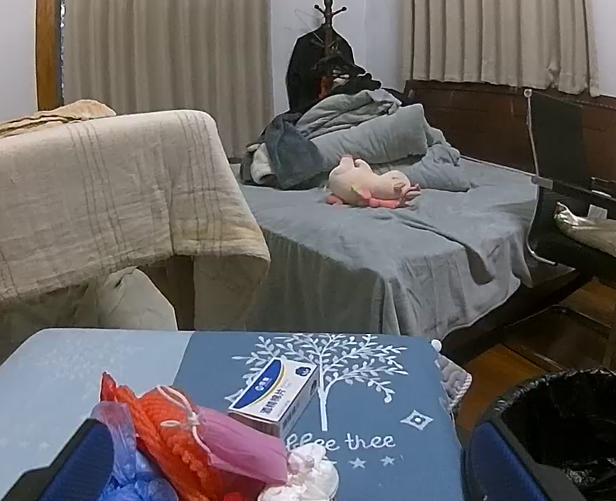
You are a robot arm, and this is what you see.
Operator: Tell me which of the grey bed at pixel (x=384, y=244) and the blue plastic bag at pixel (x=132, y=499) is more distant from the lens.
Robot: The grey bed.
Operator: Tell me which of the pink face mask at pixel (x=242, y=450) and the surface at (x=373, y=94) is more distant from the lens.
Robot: The surface at (x=373, y=94).
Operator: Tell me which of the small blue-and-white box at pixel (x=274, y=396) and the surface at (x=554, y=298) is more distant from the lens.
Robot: The surface at (x=554, y=298).
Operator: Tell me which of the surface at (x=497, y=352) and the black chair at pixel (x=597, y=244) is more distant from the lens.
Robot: The surface at (x=497, y=352).
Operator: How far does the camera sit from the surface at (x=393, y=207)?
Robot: 139 cm.
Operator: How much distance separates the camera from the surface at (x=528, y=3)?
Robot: 224 cm.
